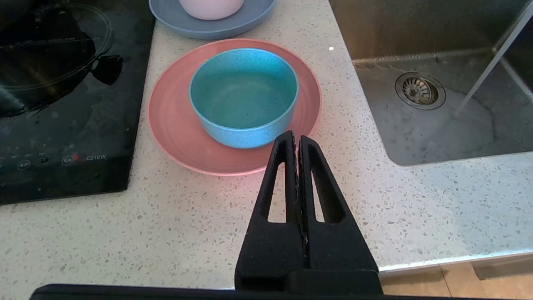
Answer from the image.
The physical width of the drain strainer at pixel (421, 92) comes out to 11 centimetres.
